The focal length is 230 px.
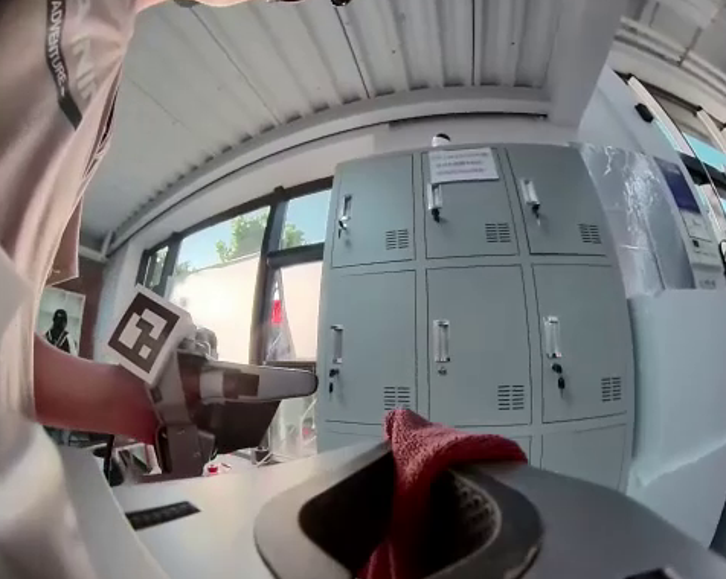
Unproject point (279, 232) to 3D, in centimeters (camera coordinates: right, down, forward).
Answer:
(-68.9, -47.7, 191.7)

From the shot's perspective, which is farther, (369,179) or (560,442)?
(369,179)

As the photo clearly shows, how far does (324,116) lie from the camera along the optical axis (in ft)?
5.106

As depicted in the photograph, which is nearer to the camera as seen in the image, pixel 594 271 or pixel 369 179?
pixel 594 271

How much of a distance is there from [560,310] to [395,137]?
1.470 meters

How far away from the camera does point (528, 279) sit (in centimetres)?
51.7

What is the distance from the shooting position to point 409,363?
22.07 inches

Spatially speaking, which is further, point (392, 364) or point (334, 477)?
point (392, 364)

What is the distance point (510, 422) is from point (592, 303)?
39.8 centimetres

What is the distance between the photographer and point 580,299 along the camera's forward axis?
45.1 centimetres

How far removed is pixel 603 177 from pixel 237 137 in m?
2.455

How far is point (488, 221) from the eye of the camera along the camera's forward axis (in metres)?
0.603

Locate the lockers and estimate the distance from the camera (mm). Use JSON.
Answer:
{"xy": [459, 300], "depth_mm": 565}

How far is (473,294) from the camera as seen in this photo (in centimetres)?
55.8

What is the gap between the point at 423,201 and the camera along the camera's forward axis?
0.692m

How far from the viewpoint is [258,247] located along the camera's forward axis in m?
1.981

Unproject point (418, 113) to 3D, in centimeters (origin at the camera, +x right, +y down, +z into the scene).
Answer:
(32.3, -120.8, 137.6)

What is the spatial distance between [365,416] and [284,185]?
2019 mm

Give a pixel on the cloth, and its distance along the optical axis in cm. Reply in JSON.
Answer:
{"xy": [429, 459], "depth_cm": 6.8}

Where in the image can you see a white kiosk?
(681, 345)
